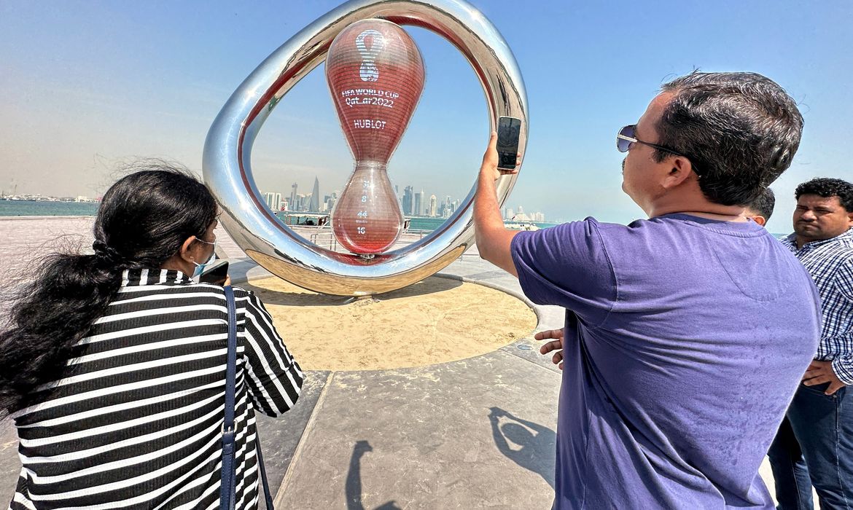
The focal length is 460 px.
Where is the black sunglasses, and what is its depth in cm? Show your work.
Location: (631, 138)
Endpoints: (616, 135), (688, 158)
Apparent size = √((688 - 616)² + (158 - 135)²) = 76 px
Real size ≈ 14.8 cm
Distance from the camera = focal length × real size / apparent size = 460 × 14.8 / 76 = 89.6 cm
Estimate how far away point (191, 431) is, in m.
0.80
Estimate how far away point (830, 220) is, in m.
1.33
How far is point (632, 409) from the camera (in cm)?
75.4
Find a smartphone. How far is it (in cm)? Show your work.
Location: (507, 141)
Endpoints: (506, 169), (509, 116)
Apparent size = √((509 - 506)² + (169 - 116)²) = 53 px
Real size ≈ 12.3 cm
Distance from the camera = focal length × real size / apparent size = 460 × 12.3 / 53 = 106.8 cm
